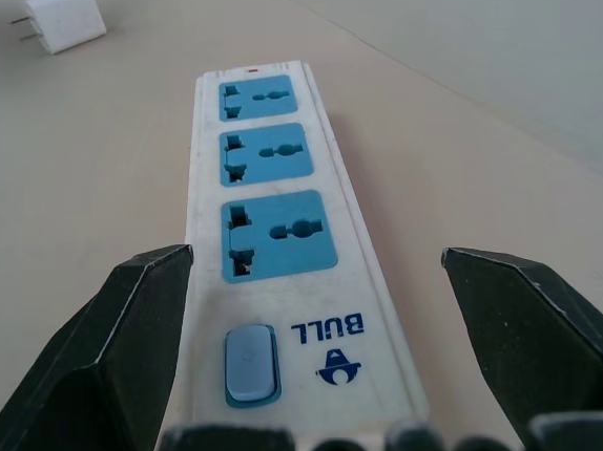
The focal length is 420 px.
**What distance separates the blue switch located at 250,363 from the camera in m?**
About 0.095 meters from the camera.

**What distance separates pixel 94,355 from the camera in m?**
About 0.058 meters from the camera.

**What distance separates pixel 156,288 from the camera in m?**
About 0.076 meters from the camera.

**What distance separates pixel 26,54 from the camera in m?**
About 0.299 meters from the camera.

